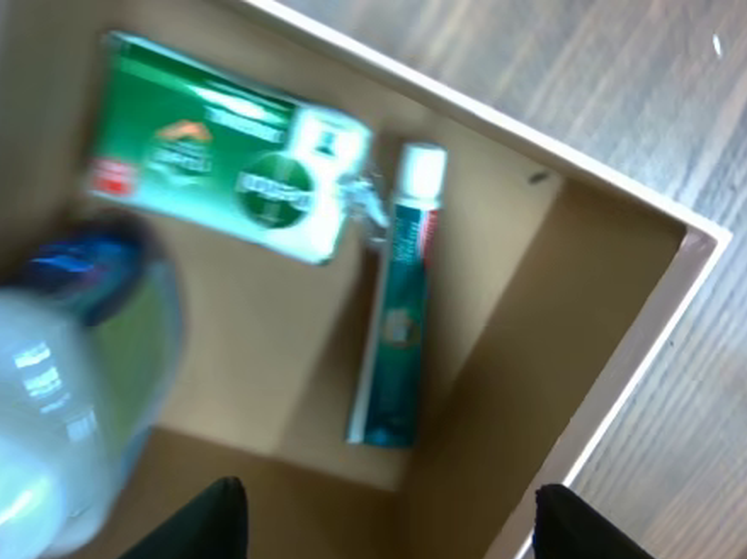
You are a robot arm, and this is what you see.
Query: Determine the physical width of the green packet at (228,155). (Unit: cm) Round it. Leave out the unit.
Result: 5
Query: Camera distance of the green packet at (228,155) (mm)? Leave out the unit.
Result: 193
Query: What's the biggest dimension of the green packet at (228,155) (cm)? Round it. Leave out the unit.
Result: 8
